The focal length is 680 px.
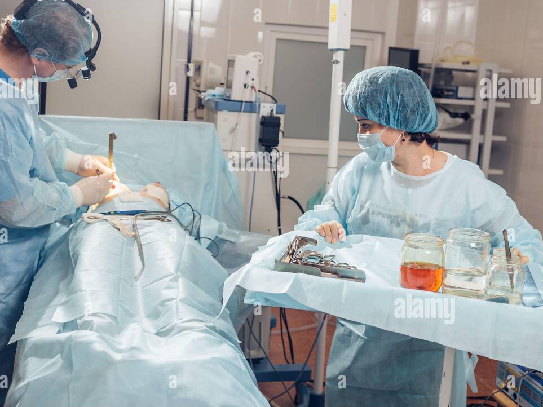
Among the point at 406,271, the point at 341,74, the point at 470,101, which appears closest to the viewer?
the point at 406,271

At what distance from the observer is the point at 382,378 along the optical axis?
2.09m

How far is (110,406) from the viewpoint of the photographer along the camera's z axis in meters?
1.25

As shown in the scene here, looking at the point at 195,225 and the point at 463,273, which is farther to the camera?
the point at 195,225

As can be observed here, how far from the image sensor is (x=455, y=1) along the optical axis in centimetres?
436

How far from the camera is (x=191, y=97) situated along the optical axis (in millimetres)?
4309

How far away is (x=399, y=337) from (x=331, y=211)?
44cm

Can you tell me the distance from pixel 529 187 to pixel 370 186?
209cm

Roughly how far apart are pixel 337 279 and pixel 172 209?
118cm

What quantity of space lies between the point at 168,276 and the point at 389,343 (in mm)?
711

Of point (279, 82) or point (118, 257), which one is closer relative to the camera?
point (118, 257)

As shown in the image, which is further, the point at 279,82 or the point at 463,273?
the point at 279,82

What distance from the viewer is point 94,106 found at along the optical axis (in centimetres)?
427

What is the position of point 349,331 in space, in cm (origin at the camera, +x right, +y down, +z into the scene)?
(25, 40, 215)

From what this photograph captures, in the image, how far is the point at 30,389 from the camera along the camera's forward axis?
131cm

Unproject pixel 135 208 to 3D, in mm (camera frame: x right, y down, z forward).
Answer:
(-481, 17, 2373)

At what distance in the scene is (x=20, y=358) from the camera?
4.71 feet

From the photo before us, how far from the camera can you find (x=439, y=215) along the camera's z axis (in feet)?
6.48

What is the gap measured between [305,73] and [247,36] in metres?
0.51

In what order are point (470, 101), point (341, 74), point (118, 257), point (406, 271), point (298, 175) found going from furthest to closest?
point (298, 175), point (470, 101), point (341, 74), point (118, 257), point (406, 271)

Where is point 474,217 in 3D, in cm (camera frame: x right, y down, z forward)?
(59, 4, 197)

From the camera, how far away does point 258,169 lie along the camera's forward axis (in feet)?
10.1

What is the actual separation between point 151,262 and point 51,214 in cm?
33
